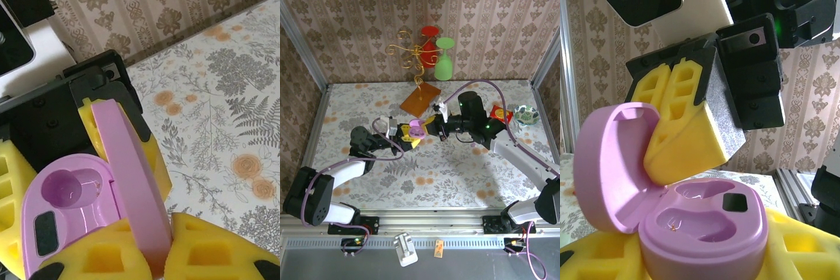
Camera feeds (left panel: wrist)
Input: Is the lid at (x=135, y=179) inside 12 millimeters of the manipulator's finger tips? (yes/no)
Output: no
